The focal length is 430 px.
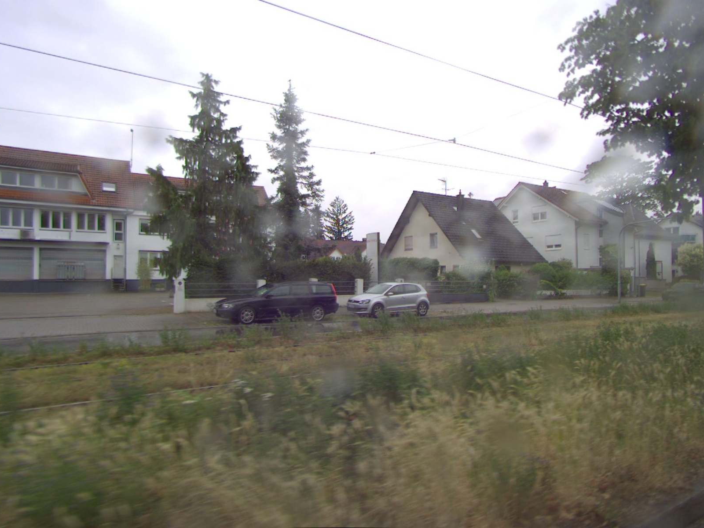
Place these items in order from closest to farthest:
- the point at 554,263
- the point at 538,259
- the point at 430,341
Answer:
the point at 430,341
the point at 538,259
the point at 554,263

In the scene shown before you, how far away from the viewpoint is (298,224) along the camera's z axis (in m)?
23.2

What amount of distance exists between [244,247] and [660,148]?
1717 cm

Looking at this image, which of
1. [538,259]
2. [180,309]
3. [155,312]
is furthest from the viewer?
[538,259]

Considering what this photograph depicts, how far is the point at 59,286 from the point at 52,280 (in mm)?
782

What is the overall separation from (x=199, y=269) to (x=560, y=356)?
1669 cm

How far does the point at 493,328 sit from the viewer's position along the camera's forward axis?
12497mm

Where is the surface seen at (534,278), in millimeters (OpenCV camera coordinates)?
(13050, 1010, 31192)

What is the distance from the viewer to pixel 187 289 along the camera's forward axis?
19.1 metres

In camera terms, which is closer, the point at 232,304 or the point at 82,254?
the point at 232,304

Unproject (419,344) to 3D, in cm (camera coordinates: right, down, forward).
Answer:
(142, 163, 915)

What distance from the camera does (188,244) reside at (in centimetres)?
1851

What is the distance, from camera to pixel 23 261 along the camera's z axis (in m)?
36.0

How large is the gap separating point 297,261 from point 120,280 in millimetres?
24990

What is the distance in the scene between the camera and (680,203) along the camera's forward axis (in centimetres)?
555

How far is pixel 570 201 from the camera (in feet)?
146

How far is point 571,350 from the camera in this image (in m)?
5.61

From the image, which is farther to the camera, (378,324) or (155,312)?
(155,312)

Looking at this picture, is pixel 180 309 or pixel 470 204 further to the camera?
pixel 470 204

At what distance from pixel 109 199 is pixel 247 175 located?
81.1 feet

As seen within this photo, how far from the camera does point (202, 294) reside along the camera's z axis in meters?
19.5

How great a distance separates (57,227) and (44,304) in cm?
1974

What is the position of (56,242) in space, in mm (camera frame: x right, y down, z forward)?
(-25524, -1812, 36918)
